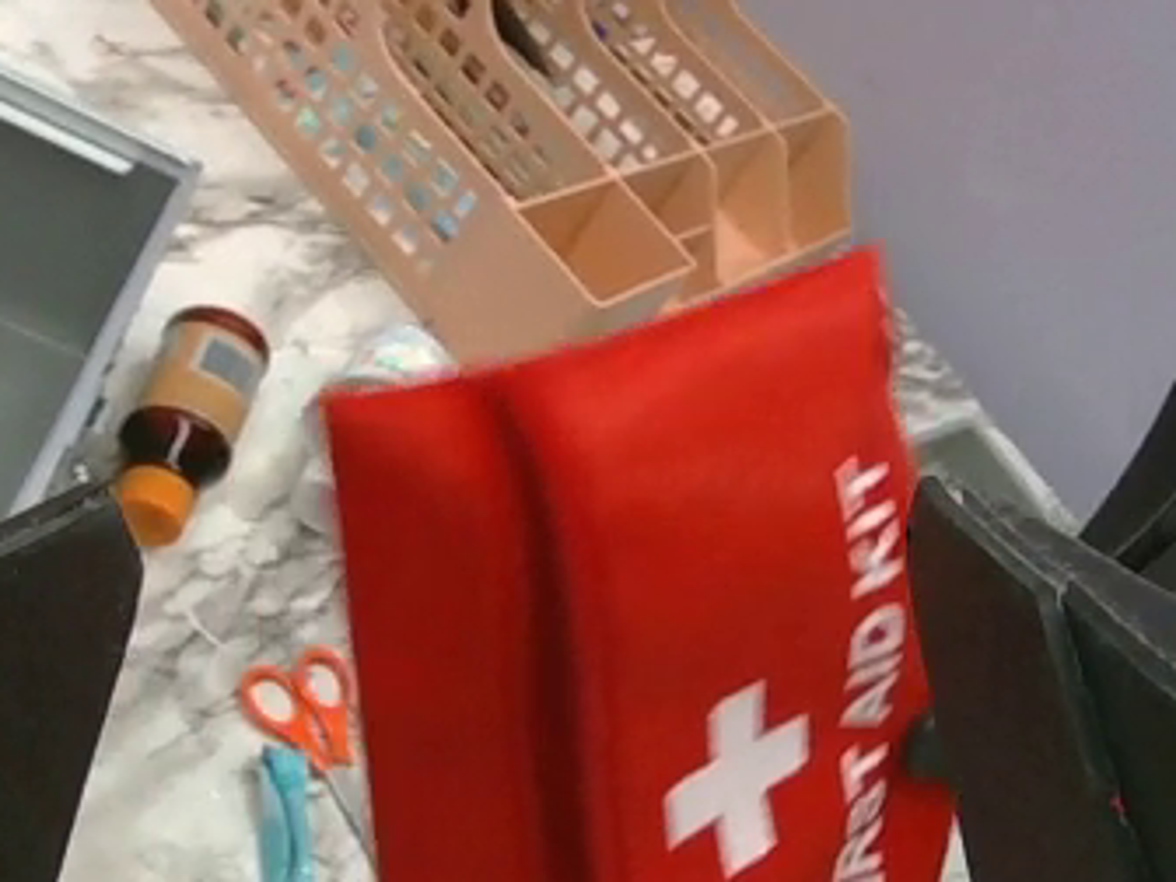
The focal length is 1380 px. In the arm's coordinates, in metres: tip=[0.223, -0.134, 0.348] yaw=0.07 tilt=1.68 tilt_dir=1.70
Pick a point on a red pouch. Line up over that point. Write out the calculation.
Red pouch: pixel (645, 691)
Going straight down, the gripper lands: below the picture
Gap right in the picture ~ 0.062 m
Gap up in the picture ~ 0.037 m
Picture right, in the arm's axes = (cos(yaw), sin(yaw)) = (cos(0.07), sin(0.07)) = (0.998, 0.070)
Picture up, in the arm's axes = (-sin(yaw), cos(yaw)) = (-0.070, 0.998)
Move = gap right * picture right + gap up * picture up = 0.062 * (0.998, 0.070) + 0.037 * (-0.070, 0.998) = (0.059, 0.041) m
Target = tip + move = (0.223, -0.134) + (0.059, 0.041) = (0.282, -0.093) m
Distance to move = sqrt(0.059**2 + 0.041**2) = 0.072 m
Lined up before moving (within 0.02 m)? 0.072 >= 0.02, so no
